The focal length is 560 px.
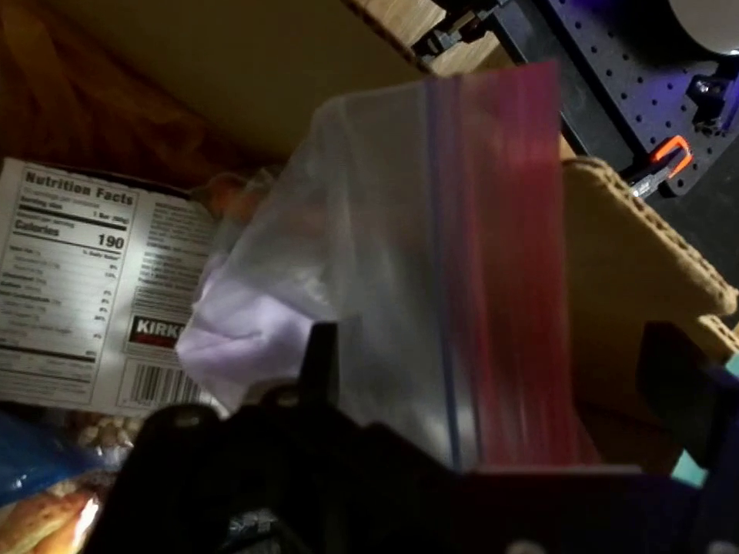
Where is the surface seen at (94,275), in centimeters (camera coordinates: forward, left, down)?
(27.6, 13.3, -0.1)

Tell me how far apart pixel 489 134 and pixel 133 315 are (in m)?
0.227

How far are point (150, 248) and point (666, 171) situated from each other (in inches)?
17.84

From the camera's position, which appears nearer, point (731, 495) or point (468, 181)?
point (731, 495)

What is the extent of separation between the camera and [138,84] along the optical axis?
0.893 ft

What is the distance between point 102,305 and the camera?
278 mm

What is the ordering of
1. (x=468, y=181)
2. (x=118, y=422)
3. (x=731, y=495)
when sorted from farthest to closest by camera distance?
1. (x=118, y=422)
2. (x=468, y=181)
3. (x=731, y=495)

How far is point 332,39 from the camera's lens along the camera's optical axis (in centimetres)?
14.1

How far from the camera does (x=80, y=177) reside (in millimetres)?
273

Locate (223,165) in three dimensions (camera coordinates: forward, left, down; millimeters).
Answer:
(293, 75, -58)

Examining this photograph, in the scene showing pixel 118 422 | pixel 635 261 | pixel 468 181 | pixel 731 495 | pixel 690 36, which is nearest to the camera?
pixel 731 495

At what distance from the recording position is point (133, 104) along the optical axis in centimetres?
27.4

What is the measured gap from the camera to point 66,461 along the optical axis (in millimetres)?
257

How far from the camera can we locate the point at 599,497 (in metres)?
0.089

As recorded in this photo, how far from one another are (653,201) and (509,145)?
0.494 metres

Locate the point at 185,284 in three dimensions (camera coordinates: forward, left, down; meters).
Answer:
(0.285, 0.092, 0.004)

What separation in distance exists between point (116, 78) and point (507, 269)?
0.767ft

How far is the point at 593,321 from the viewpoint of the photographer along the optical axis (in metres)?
0.196

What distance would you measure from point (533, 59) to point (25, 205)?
0.410 m

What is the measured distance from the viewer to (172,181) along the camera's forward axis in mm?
298

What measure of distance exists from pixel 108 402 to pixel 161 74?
159mm

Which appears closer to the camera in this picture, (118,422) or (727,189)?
(118,422)

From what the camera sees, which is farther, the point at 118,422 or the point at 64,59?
the point at 118,422
